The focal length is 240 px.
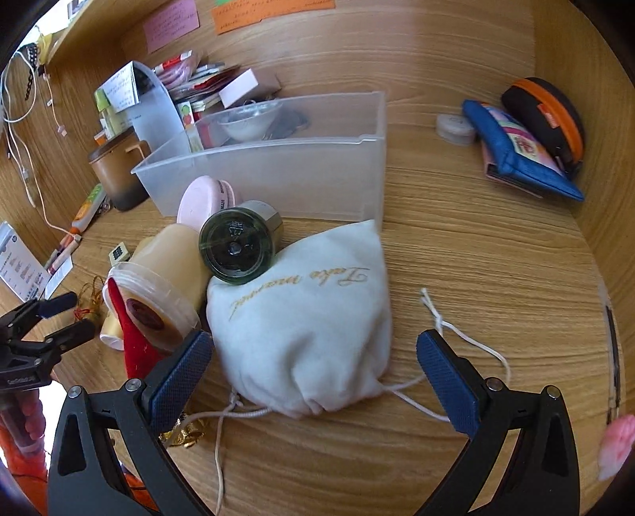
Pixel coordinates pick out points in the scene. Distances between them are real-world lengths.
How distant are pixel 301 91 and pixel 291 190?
0.27 m

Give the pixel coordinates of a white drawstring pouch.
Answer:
(310, 318)

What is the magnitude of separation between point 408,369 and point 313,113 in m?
0.29

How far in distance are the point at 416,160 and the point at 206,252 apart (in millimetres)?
254

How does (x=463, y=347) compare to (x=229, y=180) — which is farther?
(x=229, y=180)

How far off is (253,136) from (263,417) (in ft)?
1.13

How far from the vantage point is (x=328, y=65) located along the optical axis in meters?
0.29

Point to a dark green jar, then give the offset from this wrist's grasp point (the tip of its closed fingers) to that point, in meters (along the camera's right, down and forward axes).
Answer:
(238,248), offset (-0.040, -0.044, -0.008)

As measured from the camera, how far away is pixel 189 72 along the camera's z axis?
26.2 cm

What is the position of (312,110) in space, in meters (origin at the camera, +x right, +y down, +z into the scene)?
(-0.001, -0.190, 0.260)

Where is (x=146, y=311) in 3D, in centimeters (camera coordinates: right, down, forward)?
(-8.8, 2.5, 10.5)

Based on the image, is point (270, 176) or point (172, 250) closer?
point (172, 250)

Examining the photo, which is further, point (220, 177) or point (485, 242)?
point (220, 177)

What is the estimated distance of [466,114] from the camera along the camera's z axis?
26.1 centimetres

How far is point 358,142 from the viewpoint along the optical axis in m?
0.14

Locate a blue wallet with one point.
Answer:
(516,151)

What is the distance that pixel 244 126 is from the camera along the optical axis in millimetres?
303

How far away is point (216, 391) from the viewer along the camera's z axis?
0.402 ft

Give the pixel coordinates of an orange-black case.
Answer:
[552, 115]

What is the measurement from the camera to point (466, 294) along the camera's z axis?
140mm

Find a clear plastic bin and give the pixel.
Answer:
(278, 171)

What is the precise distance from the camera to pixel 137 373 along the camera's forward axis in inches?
3.28
